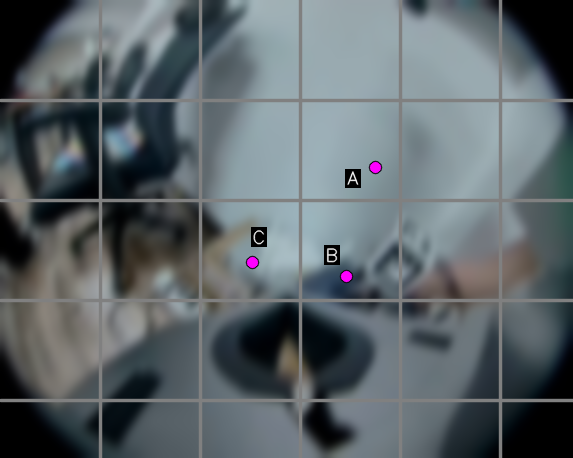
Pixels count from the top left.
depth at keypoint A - 12.3 inches
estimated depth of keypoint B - 9.8 inches
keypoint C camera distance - 12.4 inches
